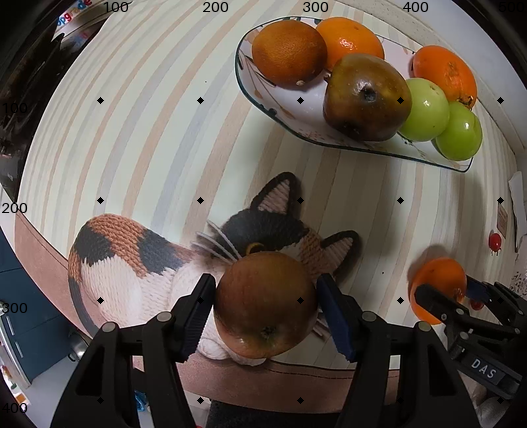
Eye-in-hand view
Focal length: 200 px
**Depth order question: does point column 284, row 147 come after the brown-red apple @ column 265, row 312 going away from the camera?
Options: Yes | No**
Yes

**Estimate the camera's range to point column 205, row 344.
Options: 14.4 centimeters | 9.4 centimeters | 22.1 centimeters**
14.4 centimeters

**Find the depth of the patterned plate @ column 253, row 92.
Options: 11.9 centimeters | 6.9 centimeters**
11.9 centimeters

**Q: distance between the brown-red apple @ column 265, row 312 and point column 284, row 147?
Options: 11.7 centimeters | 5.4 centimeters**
11.7 centimeters

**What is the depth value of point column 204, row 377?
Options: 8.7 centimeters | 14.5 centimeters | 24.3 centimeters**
14.5 centimeters

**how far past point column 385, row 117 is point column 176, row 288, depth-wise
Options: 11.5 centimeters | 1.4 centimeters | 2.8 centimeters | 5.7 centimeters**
5.7 centimeters

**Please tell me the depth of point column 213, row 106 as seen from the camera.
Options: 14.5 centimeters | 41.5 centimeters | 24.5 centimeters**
14.5 centimeters

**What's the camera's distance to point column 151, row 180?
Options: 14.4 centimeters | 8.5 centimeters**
14.4 centimeters

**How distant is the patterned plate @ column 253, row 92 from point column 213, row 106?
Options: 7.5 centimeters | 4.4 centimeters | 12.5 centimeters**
4.4 centimeters

